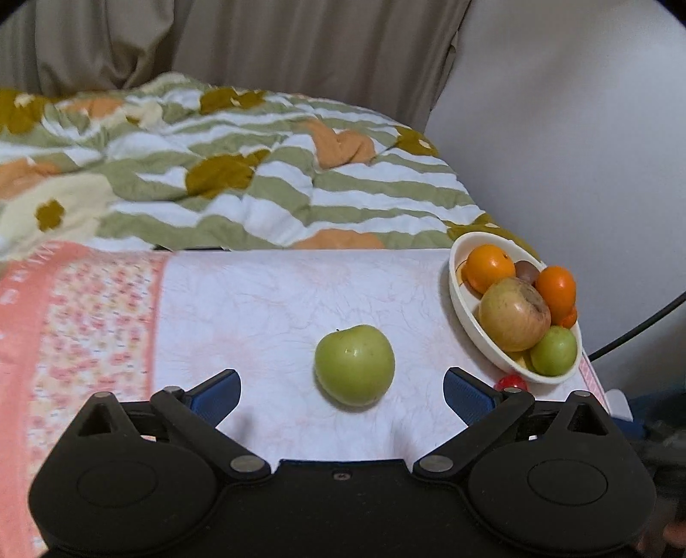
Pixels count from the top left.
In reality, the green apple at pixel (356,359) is 5.3 centimetres wide.
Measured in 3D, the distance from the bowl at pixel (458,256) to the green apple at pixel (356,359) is 19.7 centimetres.
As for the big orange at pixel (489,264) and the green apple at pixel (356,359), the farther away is the big orange.
